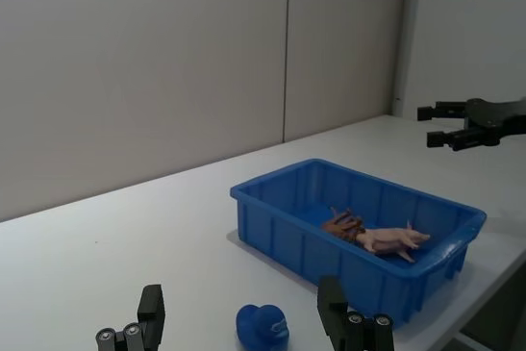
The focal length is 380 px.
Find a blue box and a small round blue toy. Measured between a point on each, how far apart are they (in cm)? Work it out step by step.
Blue box: pixel (398, 290), depth ≈ 33.0 cm
Small round blue toy: pixel (262, 329), depth ≈ 31.5 cm
Difference in the image plane ≈ 12.4 cm
Depth difference = 33.0 - 31.5 = 1.5 cm
Total distance = √(difference in the image plane² + depth difference²) = √(12.4² + 1.5²) = 12.5 cm
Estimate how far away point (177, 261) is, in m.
0.454
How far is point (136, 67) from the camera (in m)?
0.616
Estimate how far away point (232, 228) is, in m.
0.527
